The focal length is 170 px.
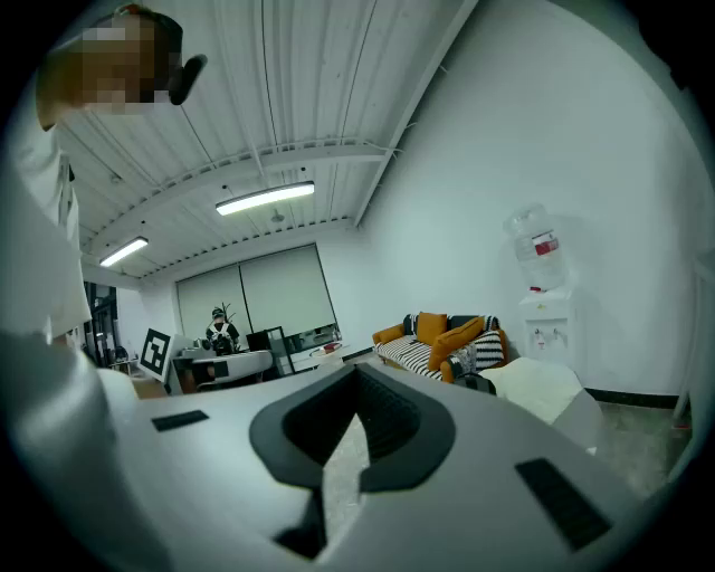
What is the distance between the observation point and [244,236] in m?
3.189

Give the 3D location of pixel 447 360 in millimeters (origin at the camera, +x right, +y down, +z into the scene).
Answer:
(633, 563, 1039)

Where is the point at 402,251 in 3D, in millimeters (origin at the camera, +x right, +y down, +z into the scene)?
(710, -449, 2572)

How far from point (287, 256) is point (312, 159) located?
2.394 meters

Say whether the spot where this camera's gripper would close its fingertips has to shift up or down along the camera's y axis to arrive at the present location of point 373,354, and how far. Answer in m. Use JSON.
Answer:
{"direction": "down", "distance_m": 1.465}

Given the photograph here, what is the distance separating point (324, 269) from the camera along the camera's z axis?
364.4cm

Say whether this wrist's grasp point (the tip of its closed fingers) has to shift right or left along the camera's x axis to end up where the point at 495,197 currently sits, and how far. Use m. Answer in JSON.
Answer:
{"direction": "right", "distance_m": 1.089}

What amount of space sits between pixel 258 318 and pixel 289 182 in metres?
2.721

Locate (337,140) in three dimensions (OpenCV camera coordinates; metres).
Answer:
(-0.247, -1.777, 1.766)

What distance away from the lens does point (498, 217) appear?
1.050m

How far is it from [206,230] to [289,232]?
1.746 m

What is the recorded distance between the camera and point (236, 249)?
3281 millimetres

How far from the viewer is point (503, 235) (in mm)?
1052

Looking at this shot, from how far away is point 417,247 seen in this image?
2.202 m

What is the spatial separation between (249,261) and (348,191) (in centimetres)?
265.5

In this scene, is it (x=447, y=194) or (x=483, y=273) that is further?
(x=447, y=194)

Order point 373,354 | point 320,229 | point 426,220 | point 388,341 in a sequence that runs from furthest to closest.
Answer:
point 320,229
point 373,354
point 388,341
point 426,220

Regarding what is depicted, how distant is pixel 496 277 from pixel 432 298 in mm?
959

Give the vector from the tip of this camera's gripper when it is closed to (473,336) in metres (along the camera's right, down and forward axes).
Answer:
(0.940, 0.403, 1.061)

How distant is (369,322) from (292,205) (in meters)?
2.799

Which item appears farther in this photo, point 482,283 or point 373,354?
point 373,354

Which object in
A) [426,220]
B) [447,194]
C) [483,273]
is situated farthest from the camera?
[426,220]

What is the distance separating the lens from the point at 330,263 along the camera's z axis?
3703 millimetres

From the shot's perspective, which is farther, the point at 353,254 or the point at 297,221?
the point at 353,254

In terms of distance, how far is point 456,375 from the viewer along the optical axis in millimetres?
964

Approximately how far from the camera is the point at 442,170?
1438mm

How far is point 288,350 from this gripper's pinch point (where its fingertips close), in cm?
359.7
